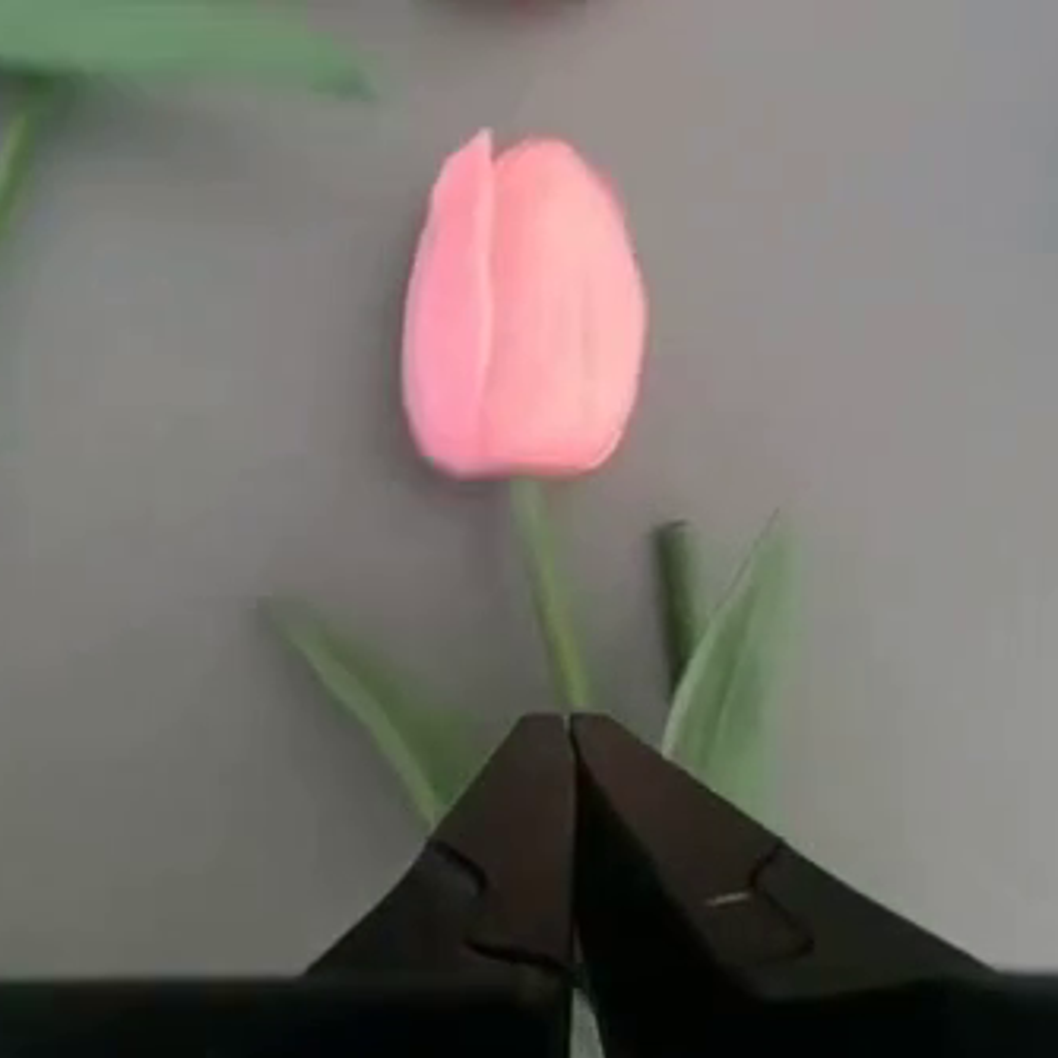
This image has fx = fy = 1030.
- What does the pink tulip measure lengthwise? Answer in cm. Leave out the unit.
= 4.5
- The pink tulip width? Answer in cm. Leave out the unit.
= 3.2
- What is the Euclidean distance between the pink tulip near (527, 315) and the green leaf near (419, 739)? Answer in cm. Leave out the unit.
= 6.3
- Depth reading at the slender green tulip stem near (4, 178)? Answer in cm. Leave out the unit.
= 14.7
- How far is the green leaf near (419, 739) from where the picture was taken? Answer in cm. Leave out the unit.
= 15.1
